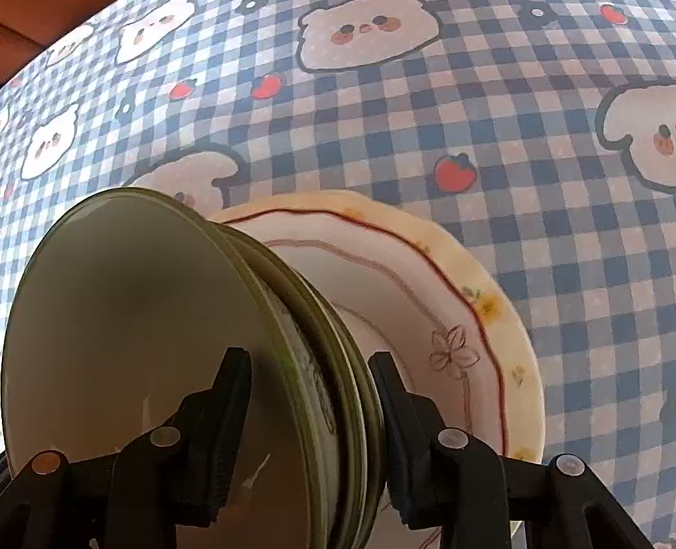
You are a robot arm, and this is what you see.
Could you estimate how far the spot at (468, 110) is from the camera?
around 0.202 meters

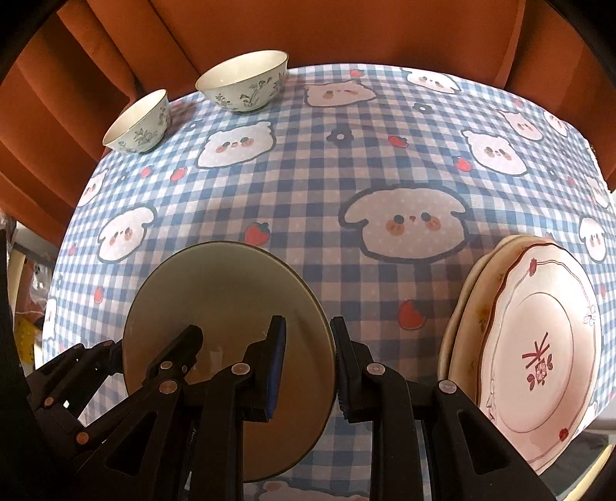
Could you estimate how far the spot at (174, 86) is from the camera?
around 0.305 meters

